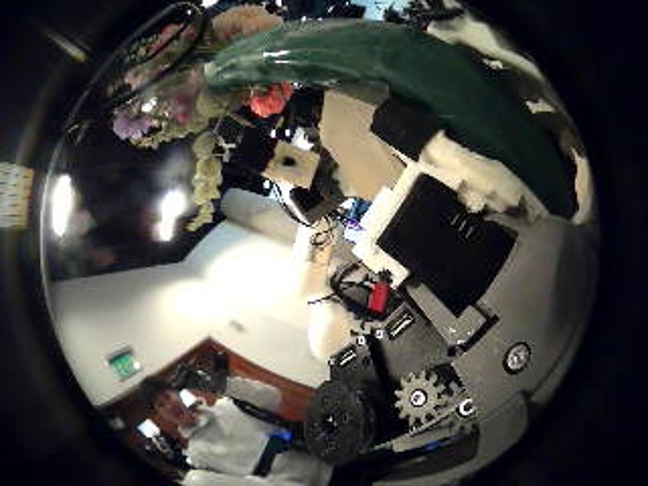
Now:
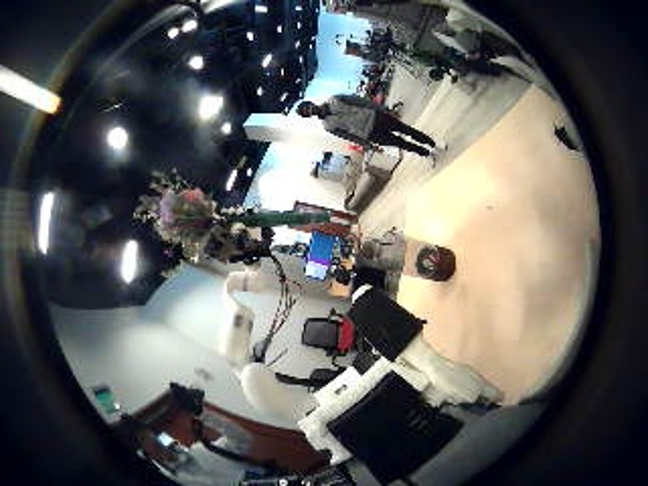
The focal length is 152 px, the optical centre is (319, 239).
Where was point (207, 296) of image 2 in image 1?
[245, 252]
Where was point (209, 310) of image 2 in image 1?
[246, 265]
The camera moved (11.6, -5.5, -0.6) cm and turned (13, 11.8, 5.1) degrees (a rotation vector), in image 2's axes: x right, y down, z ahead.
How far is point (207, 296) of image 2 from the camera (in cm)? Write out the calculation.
Same point in image 1: (245, 252)
Lens distortion: too large to triangulate
Depth by eye ≈ 184.5 cm
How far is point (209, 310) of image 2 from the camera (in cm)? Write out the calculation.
Same point in image 1: (246, 265)
Lens distortion: too large to triangulate
Depth by eye ≈ 165.9 cm
